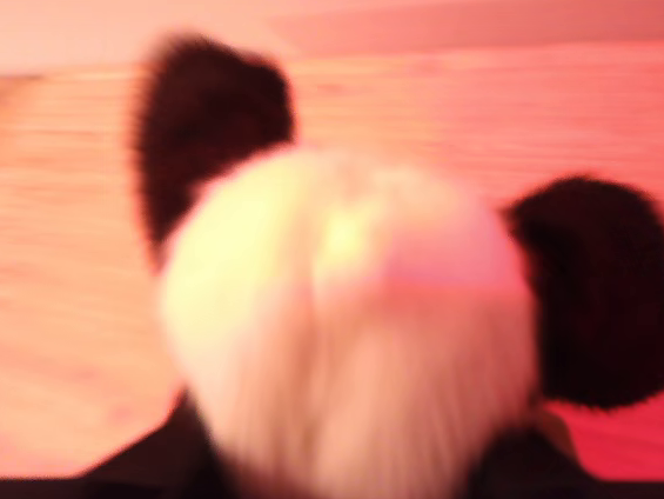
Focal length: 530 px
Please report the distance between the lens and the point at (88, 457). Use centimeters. 22.9 centimetres, roughly.
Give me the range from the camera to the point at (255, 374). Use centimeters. Roughly 8.1 centimetres from the viewpoint.
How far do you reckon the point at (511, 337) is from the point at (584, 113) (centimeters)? ~17.8 centimetres
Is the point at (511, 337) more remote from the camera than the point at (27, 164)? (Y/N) N.
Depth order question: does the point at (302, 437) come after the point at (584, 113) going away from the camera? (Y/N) N.
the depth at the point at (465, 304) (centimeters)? Close to 9.0 centimetres.
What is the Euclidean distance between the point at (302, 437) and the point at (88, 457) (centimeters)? It's about 19.1 centimetres.
